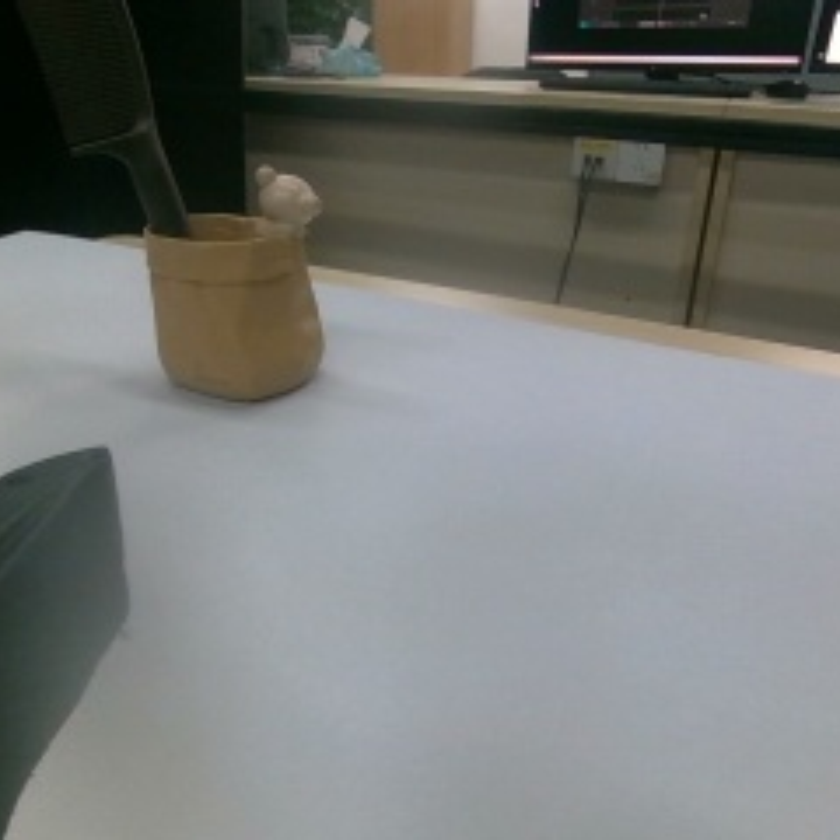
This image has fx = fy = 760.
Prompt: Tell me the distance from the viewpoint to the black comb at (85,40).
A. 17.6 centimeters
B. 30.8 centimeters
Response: B

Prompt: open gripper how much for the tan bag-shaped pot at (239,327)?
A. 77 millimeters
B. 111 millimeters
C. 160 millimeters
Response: A

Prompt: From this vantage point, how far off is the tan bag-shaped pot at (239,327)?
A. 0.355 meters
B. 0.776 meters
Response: A

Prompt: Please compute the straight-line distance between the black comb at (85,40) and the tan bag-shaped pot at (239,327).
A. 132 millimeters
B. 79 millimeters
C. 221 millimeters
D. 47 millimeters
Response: A

